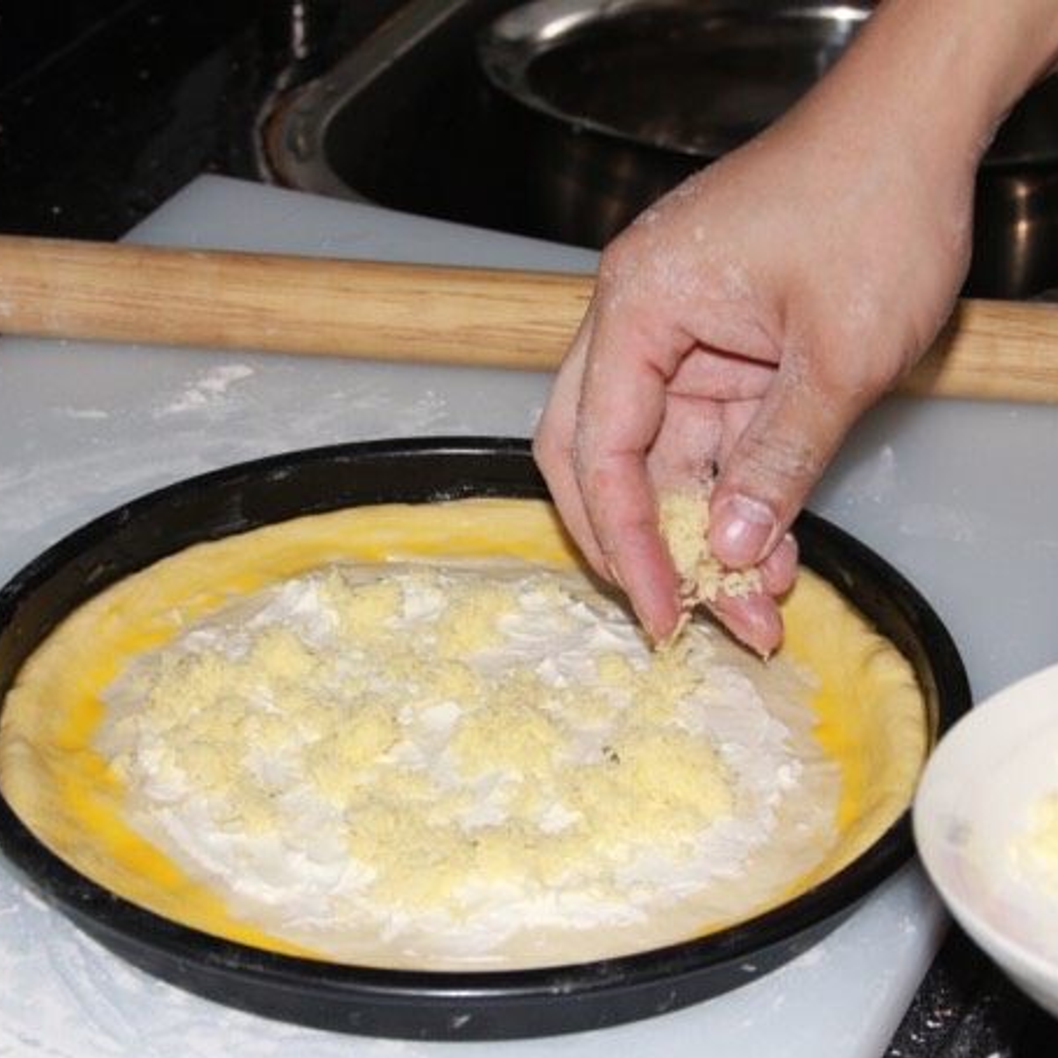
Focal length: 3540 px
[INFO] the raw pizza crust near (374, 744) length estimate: 24.3 cm
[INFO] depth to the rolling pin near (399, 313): 109.0 cm
